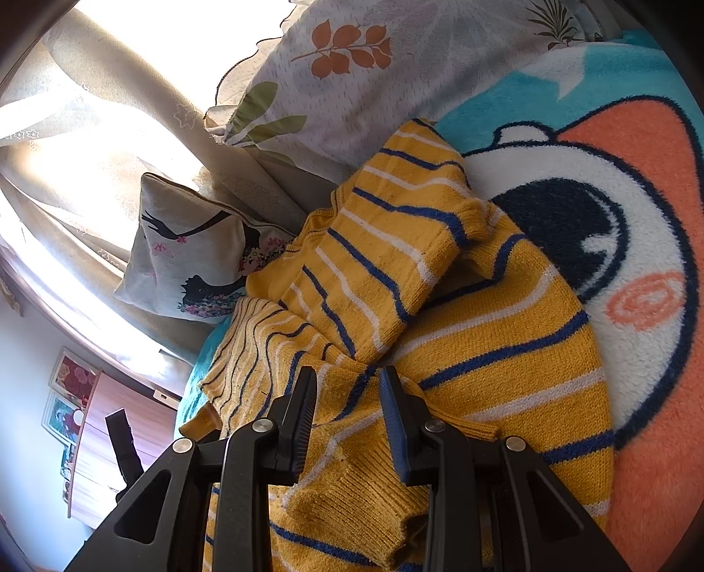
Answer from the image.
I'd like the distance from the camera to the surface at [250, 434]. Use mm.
71 mm
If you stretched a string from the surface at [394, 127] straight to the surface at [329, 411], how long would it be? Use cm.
27.6 cm
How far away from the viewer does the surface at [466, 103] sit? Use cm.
19.9 cm
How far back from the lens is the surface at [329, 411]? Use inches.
5.0 in
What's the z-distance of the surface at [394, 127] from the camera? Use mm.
244 mm
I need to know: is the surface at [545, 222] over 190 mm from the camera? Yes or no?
no
